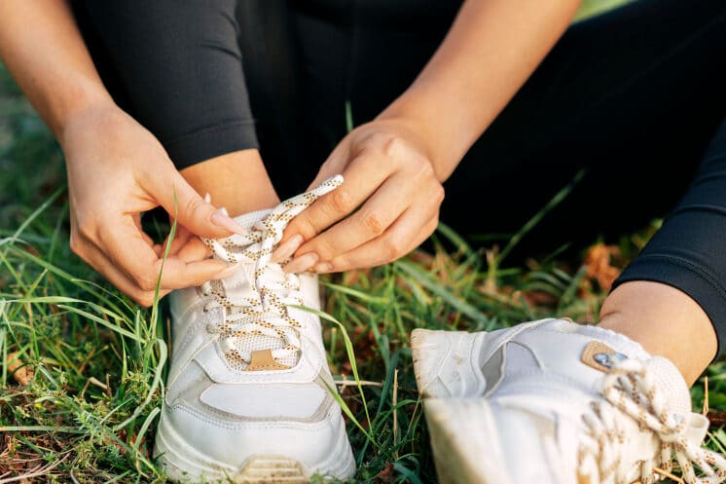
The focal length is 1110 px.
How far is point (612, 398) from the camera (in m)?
0.56
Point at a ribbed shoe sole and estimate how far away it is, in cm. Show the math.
Pixel: (247, 472)
Endpoints: (156, 459), (354, 472)
Span in the image = √((354 - 156)² + (472 - 459)²) = 198 px
Physical span ≈ 10.5 cm
Distance from the camera = focal length · physical span / span in the image = 1110 · 10.5 / 198 = 58.9 cm
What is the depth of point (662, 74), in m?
0.74
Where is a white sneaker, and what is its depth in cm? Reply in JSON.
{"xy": [252, 372], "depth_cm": 62.1}
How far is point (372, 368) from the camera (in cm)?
71.7
